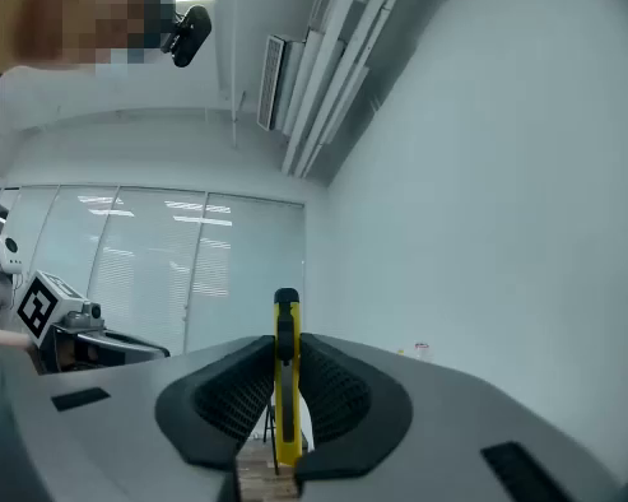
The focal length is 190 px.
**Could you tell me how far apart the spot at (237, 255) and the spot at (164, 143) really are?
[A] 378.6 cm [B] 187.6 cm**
B

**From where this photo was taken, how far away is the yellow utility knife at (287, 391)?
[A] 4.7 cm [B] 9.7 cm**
B

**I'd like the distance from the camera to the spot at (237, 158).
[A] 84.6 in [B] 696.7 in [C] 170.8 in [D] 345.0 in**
A

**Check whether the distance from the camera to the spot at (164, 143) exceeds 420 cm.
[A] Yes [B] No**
B

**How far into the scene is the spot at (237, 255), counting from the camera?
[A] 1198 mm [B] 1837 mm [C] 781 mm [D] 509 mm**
B

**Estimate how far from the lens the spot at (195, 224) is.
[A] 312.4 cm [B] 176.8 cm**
B

